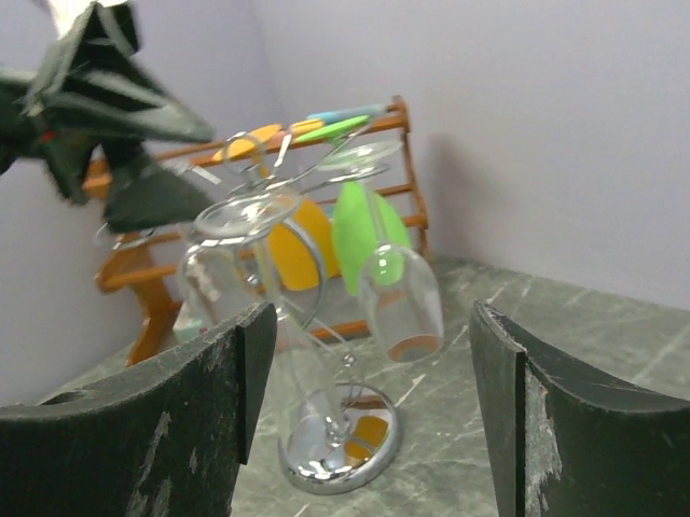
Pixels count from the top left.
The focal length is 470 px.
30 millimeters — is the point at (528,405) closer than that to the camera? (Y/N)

N.

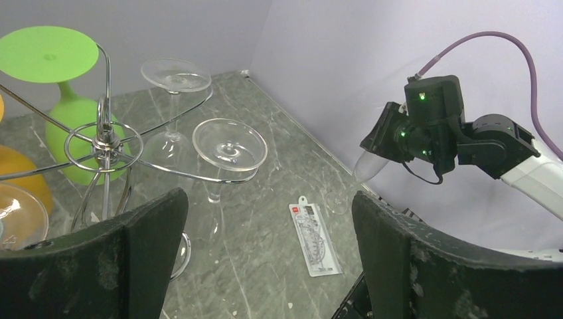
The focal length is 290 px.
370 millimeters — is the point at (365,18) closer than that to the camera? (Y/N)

N.

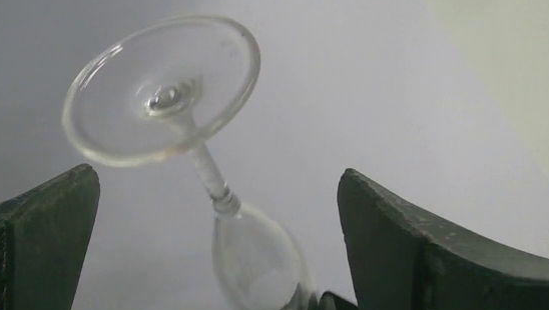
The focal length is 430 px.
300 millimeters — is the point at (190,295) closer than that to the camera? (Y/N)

N.

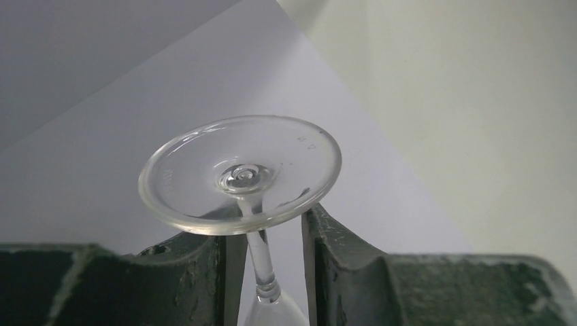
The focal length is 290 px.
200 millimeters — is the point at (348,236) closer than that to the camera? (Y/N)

Y.

